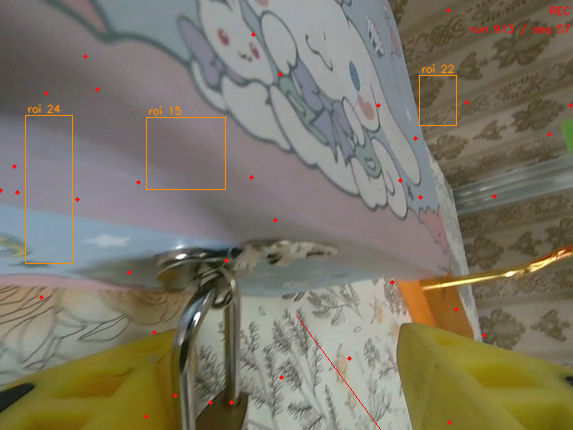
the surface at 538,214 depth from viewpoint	62.7 cm
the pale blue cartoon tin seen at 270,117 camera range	4.8 cm
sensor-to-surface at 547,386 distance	6.0 cm
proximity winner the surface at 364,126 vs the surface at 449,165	the surface at 364,126
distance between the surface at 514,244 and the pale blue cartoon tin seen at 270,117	71.4 cm
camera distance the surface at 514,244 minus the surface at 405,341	54.1 cm
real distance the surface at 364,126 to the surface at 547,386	6.2 cm
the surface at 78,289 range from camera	9.1 cm
